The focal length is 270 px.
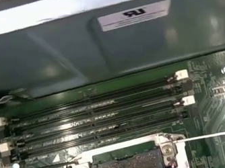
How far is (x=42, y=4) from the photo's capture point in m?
0.079

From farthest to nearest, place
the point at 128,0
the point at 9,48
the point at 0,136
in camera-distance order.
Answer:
the point at 0,136, the point at 9,48, the point at 128,0

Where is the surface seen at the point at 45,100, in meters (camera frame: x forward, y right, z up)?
(0.227, -0.055, -0.014)

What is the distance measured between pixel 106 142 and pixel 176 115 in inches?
2.43

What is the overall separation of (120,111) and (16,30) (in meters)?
0.148

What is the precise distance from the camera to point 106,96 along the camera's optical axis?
0.727 ft

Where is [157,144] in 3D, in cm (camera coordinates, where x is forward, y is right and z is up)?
(21.0, 3.6, -4.9)

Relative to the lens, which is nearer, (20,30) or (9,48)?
(20,30)

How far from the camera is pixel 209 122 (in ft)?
0.694

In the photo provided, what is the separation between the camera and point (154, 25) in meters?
0.133

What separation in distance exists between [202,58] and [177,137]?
6.8 cm

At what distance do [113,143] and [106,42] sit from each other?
0.333 ft

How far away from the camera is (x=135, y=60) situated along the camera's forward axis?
19.5cm

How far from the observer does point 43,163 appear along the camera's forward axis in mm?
220

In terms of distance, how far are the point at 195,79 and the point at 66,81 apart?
4.09 inches

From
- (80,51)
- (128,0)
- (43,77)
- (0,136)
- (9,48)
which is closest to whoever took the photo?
(128,0)

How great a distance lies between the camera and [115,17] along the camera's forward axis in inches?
4.49

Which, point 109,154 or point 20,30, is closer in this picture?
point 20,30

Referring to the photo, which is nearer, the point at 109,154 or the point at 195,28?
the point at 195,28

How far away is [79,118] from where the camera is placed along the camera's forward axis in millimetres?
221

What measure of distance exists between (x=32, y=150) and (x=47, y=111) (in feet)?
0.110

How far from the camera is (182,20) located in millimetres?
134

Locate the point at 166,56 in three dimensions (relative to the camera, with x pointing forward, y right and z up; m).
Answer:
(0.205, 0.042, 0.021)
